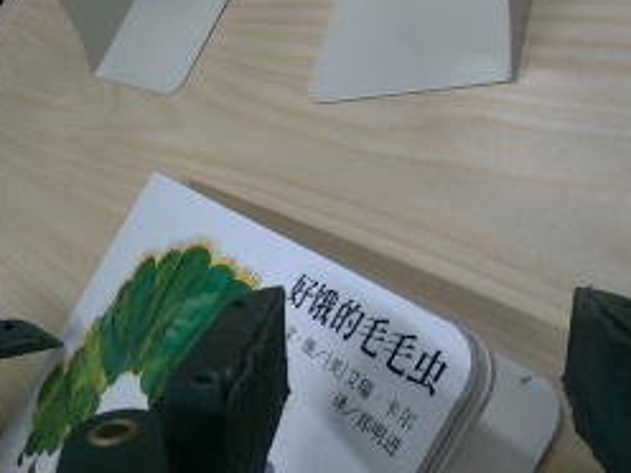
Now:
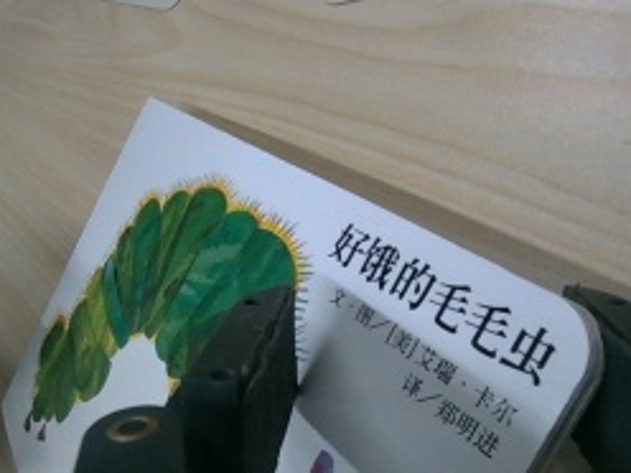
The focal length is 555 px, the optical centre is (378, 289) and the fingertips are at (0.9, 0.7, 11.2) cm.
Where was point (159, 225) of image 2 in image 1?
[153, 279]
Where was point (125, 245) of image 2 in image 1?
[123, 297]
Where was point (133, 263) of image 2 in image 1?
[129, 312]
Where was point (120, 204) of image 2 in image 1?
[122, 262]
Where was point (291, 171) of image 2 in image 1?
[262, 232]
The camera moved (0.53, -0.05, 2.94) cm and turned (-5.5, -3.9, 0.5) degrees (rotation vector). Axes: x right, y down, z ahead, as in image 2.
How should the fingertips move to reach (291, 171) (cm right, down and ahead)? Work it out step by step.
In image 1: (262, 232)
Lens distortion: small
With the camera's turn undone = (262, 232) rotated by (5.5, 3.9, -0.5) degrees = (299, 179)
Shift in x = 299 − 291 = 8 px, too small to triangulate
Depth ≈ 13.0 cm
Right of the camera = (x − centre x) × depth / focal length = (291 − 378) × 13.0 / 555 = -2.0 cm
Down from the camera = (y − centre y) × depth / focal length = (171 − 289) × 13.0 / 555 = -2.8 cm
From the fingertips = (right, down, depth) − fingertips = (-2.0, -2.8, 13.0) − (0.9, 0.7, 11.2) = (-2.9, -3.5, 1.8) cm
Is that point where the fingertips would close? no
